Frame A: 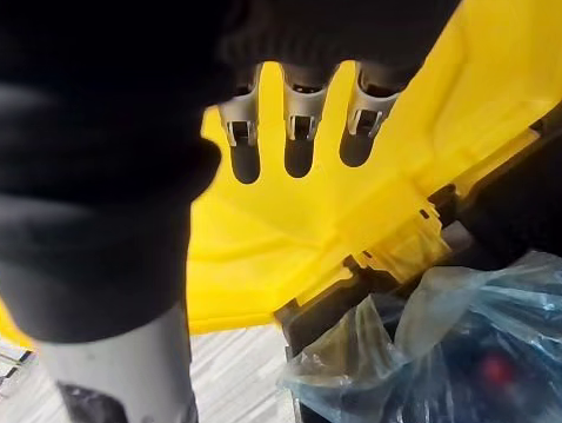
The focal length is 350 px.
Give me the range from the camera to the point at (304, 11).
Its depth is about 0.061 metres.
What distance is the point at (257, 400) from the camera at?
0.883 metres.
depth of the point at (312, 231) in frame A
Maybe 0.314 metres.
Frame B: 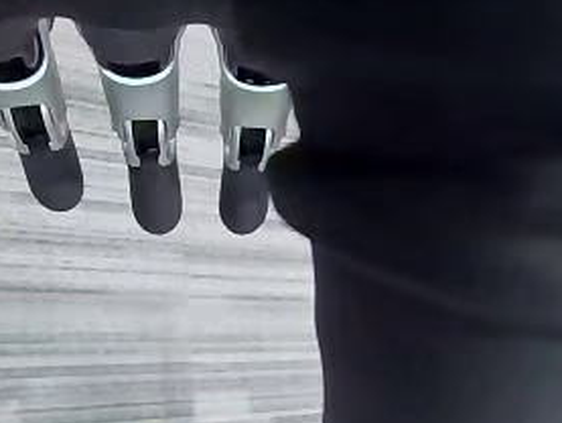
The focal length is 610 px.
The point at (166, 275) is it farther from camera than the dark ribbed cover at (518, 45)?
yes
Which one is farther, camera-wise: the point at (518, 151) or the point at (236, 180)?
The more distant is the point at (236, 180).
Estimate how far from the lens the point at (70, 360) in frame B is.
About 0.553 metres from the camera.
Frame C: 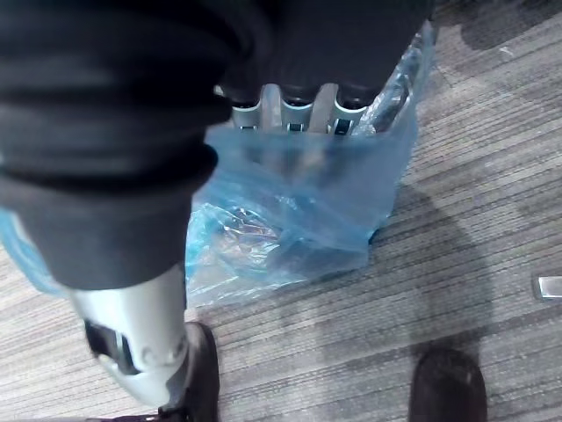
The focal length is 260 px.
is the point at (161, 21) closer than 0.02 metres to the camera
no
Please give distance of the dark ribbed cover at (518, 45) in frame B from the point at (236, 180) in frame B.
~0.109 metres
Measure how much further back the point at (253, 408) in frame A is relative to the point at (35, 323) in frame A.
Roughly 0.819 metres.
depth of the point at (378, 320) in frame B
Approximately 0.067 metres.
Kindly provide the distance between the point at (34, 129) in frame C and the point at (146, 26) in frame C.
Approximately 0.046 metres.
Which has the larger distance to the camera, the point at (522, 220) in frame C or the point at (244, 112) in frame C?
the point at (522, 220) in frame C
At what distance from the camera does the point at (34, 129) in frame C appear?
Approximately 0.077 metres.
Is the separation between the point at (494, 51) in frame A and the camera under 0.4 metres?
yes
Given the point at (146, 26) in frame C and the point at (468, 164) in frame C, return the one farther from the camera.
I think the point at (468, 164) in frame C.
